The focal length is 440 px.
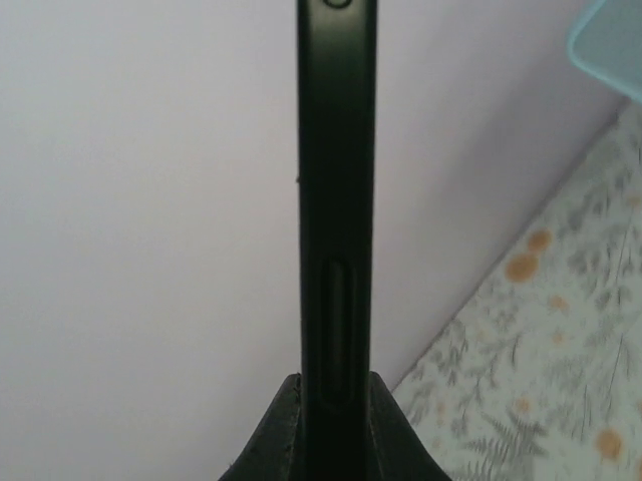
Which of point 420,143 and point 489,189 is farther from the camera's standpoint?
point 489,189

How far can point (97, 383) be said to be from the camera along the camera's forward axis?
0.425 meters

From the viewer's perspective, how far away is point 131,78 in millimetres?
343

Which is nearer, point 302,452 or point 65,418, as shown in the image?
point 302,452

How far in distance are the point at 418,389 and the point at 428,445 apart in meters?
0.068

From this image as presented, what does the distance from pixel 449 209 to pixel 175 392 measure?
14.31 inches

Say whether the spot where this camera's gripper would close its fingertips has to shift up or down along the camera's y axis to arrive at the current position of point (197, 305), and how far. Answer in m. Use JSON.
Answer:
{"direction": "down", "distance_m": 0.030}

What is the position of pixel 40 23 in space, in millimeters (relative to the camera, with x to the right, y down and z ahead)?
(-203, -157, 312)

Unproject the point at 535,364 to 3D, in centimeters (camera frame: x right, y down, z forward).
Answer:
(22.2, 12.8, 44.6)

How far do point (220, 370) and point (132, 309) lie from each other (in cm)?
11.7

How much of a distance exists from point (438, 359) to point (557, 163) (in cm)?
28.5

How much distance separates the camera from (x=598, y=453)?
1.202 feet

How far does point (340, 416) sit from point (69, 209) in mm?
371

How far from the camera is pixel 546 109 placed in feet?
1.641

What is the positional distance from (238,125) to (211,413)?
0.315 m

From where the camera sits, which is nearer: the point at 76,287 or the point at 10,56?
the point at 10,56

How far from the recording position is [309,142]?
0.053m

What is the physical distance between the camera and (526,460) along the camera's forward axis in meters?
0.404

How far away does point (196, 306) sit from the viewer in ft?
1.415

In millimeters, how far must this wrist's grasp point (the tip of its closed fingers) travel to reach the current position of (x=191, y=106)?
327

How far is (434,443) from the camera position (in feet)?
1.576

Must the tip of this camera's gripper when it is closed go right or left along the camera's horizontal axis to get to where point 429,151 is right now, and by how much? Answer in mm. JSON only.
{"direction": "right", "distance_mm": 114}

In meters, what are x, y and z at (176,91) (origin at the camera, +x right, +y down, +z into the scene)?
(-0.119, -0.123, 0.357)

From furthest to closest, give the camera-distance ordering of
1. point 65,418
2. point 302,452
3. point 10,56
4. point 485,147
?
point 485,147 > point 65,418 > point 10,56 > point 302,452

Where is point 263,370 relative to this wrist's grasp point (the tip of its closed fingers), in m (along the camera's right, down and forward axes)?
(-0.067, 0.112, 0.393)

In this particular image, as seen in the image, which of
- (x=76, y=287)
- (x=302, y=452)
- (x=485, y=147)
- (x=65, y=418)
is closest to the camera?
(x=302, y=452)

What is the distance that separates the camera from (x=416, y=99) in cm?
43.6
